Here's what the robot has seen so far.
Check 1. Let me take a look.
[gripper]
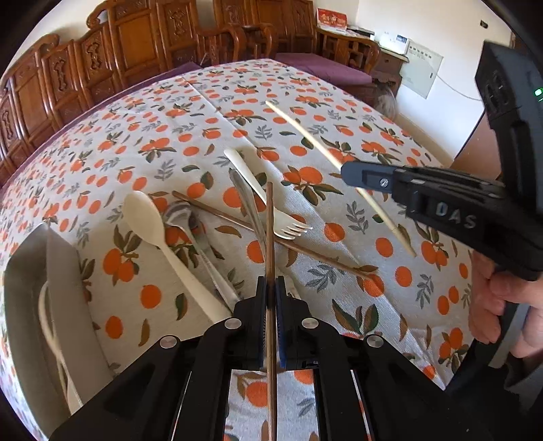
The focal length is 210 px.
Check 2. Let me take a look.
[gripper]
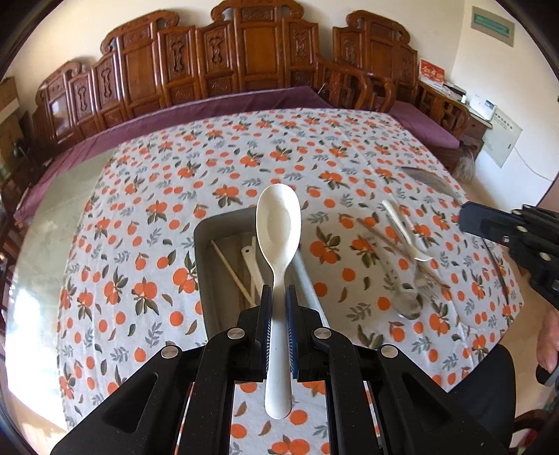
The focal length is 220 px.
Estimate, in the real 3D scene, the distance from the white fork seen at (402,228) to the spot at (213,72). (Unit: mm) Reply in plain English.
The direct distance between the white fork seen at (402,228) and the spot at (213,72) works out to 1218 mm.
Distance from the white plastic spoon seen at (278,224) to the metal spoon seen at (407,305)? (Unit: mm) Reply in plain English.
A string stretched from the metal spoon seen at (407,305) to the white plastic spoon seen at (278,224) would measure 245 mm.
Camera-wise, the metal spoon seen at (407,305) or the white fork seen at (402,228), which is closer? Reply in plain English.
Checking the metal spoon seen at (407,305) against the white fork seen at (402,228), the one with less depth is the metal spoon.
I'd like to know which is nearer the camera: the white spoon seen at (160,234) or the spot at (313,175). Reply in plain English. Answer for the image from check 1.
Between the white spoon seen at (160,234) and the spot at (313,175), the one closer to the camera is the white spoon seen at (160,234).
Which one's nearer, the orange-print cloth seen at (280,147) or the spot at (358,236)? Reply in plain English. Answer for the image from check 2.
For the orange-print cloth seen at (280,147) versus the spot at (358,236), closer to the camera is the spot at (358,236).
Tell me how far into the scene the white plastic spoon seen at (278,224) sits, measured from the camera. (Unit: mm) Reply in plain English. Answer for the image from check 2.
The camera is separated from the white plastic spoon seen at (278,224) by 152 mm.
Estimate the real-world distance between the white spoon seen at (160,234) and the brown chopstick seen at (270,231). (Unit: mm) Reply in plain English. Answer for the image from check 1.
Between the white spoon seen at (160,234) and the brown chopstick seen at (270,231), the distance is 102 mm.
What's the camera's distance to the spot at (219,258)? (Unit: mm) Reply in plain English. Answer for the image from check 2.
The camera is separated from the spot at (219,258) by 303 mm.
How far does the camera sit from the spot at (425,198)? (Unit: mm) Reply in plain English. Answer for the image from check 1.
The spot at (425,198) sits 77 mm from the camera.
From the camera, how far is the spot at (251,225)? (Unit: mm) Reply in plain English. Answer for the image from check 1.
The depth of the spot at (251,225) is 185 mm.
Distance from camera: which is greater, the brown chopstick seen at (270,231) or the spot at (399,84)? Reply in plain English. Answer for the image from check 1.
Between the brown chopstick seen at (270,231) and the spot at (399,84), the one lying at greater depth is the spot at (399,84).
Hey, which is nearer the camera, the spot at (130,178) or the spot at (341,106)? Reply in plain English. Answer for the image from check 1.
Between the spot at (130,178) and the spot at (341,106), the one closer to the camera is the spot at (130,178).
